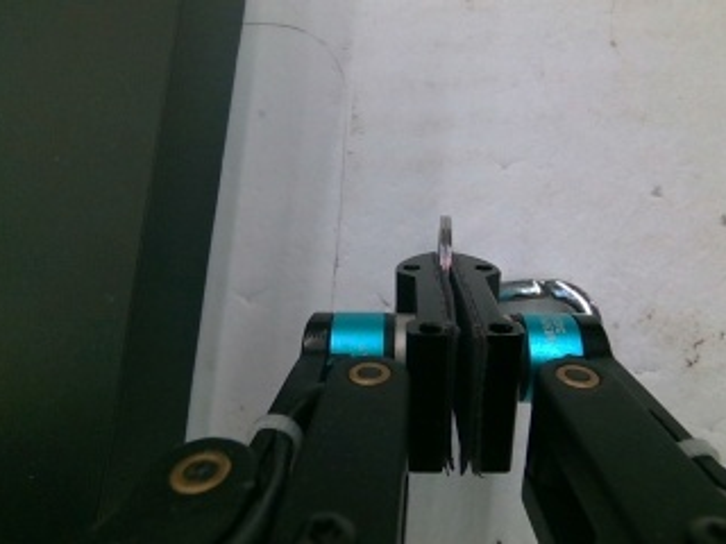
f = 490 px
How far away from the viewer does the surface at (41,354) sit (centimetres)? A rough figure will do. Tell me briefly.
Approximately 14 cm.
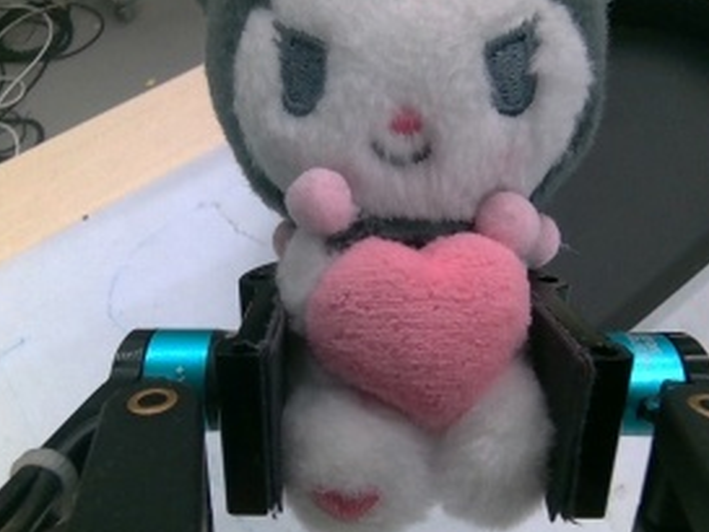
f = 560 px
How far away from the viewer does the surface at (663,263) sit (centimetres)? A rough figure will do. Tell me briefly.
Approximately 27 cm.
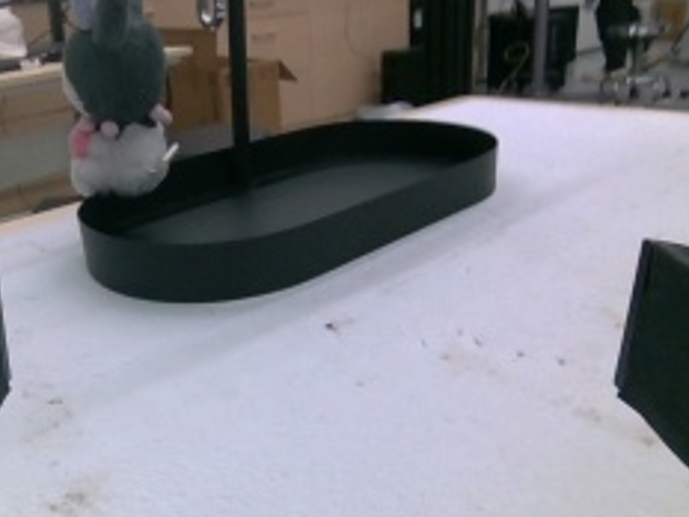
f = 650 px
How far away from the viewer does the surface at (262,227) sit (centimetres)? A rough figure will do. Tell me briefly.
Approximately 38 cm.
